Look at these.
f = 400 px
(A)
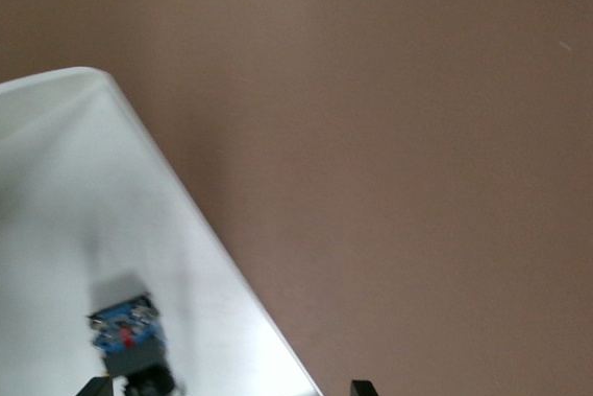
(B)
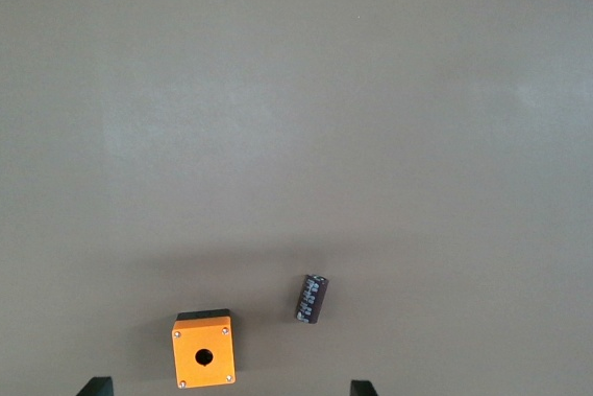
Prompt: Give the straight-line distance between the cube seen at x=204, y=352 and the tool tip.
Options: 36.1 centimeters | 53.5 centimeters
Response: 36.1 centimeters

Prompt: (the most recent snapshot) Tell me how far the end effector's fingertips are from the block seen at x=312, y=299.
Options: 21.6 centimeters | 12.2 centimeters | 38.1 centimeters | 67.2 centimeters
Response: 38.1 centimeters

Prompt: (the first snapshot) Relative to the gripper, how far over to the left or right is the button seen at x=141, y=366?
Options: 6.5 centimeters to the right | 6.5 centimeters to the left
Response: 6.5 centimeters to the left

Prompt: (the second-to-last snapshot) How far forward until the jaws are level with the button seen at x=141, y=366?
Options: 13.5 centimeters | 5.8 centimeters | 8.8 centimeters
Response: 8.8 centimeters

